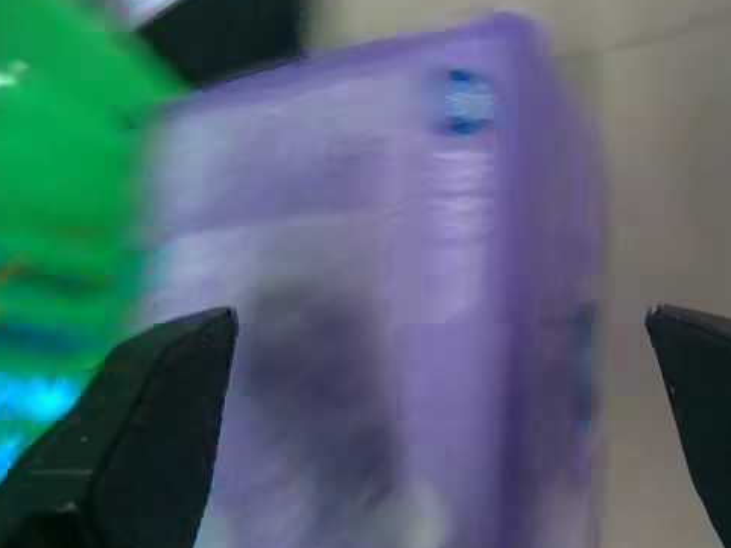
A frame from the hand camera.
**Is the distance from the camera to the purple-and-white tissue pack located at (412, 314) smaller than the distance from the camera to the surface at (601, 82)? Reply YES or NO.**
YES

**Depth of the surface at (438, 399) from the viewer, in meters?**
0.091 m

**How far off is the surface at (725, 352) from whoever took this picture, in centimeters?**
7.6 cm

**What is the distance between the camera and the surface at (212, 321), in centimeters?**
8.9 cm

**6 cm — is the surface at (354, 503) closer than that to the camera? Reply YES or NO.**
NO

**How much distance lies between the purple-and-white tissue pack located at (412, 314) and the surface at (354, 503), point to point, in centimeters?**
3.2 cm

